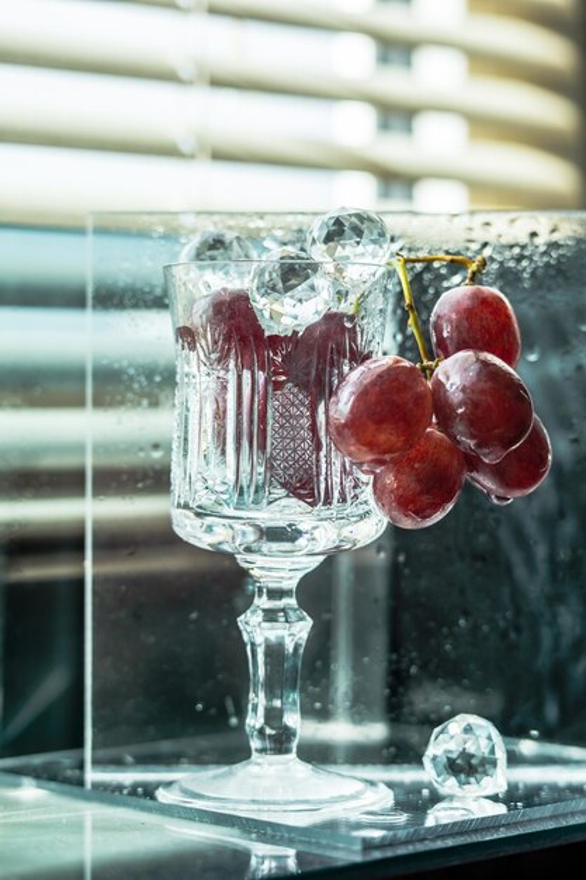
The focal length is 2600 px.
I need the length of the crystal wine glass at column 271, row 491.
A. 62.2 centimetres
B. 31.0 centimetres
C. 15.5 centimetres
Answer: C
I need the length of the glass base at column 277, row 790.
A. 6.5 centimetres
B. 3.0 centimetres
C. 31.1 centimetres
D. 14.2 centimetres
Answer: A
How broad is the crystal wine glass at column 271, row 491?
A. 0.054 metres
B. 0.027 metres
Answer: A
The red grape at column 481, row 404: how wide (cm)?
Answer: 2.5 centimetres.
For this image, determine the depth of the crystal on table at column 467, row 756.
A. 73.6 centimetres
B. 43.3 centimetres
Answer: A
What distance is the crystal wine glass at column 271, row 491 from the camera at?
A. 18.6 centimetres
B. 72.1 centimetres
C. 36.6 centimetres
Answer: B
